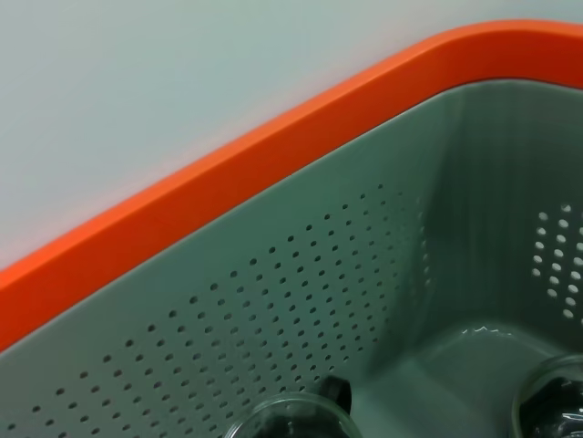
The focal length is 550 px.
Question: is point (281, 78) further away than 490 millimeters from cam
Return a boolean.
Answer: False

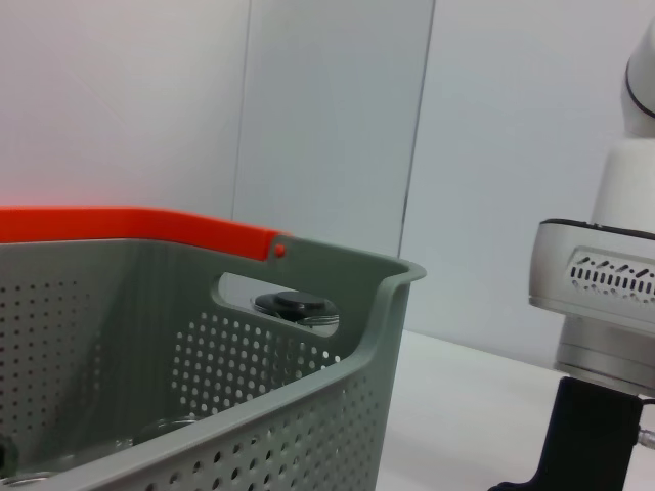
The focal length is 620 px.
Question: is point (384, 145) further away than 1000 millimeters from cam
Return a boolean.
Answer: False

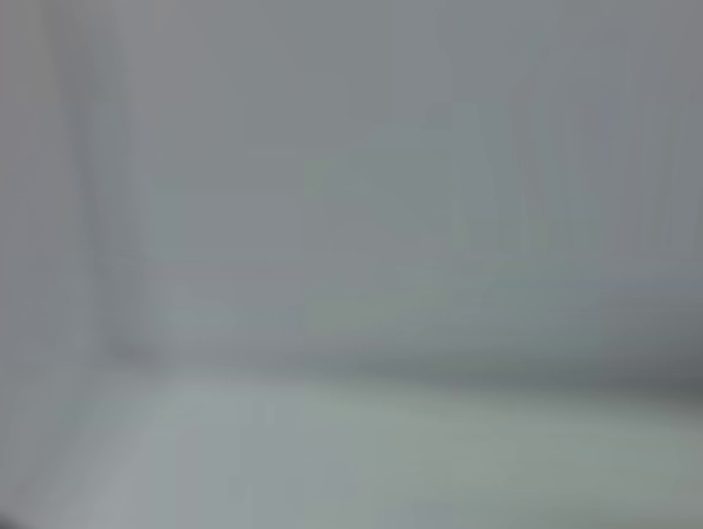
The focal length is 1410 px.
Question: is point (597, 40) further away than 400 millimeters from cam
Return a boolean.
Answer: True

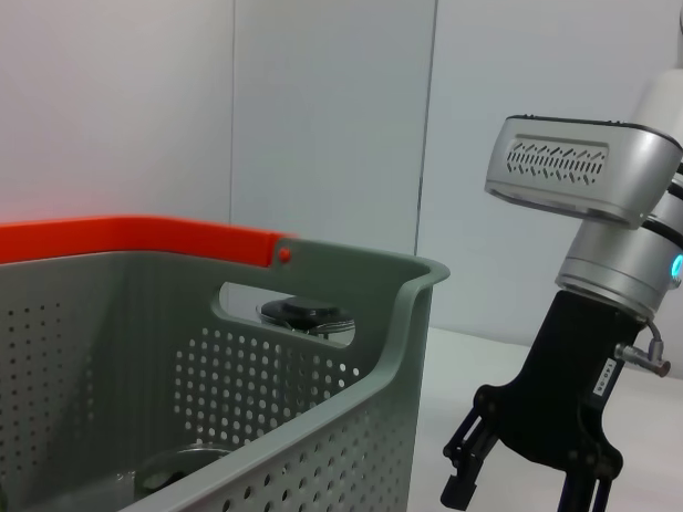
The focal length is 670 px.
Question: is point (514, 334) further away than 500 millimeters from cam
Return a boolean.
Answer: True

